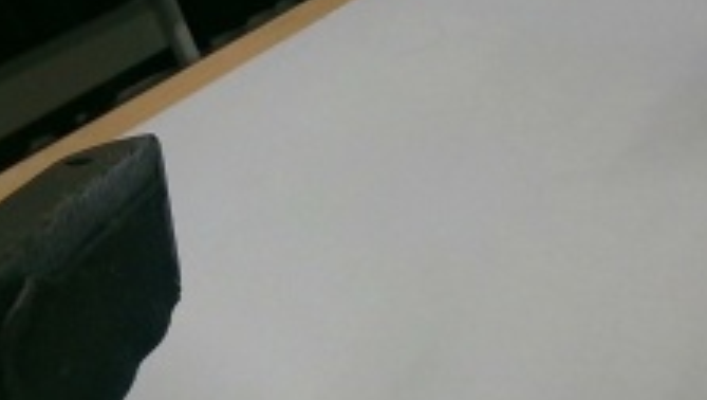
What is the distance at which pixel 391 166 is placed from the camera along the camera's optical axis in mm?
356

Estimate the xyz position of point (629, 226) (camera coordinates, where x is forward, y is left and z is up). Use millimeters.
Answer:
(272, -114, -11)

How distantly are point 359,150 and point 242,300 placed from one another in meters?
0.116

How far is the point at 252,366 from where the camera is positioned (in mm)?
267

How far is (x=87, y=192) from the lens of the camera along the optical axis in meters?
0.082

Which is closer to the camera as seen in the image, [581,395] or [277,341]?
[581,395]

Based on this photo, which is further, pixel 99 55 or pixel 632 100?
pixel 99 55

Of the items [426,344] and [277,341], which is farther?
[277,341]

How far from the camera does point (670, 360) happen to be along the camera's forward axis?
214 mm

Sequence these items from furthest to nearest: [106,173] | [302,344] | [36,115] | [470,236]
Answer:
[36,115] > [470,236] > [302,344] > [106,173]

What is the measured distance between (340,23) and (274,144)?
0.178m

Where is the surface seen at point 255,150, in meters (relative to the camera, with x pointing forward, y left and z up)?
(0.410, 0.055, 0.029)

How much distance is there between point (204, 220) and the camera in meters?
0.361

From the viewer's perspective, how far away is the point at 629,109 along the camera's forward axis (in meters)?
0.342

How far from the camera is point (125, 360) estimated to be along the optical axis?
86mm

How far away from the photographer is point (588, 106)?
35.5 centimetres

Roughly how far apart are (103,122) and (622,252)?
0.427 metres

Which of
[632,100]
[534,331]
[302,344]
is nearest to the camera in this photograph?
[534,331]

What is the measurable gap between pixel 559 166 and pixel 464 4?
239mm

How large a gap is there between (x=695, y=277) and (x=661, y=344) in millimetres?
35

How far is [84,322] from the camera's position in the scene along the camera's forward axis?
79mm

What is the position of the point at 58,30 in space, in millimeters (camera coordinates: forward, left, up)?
(2002, 802, 469)

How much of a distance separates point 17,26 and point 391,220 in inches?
74.44
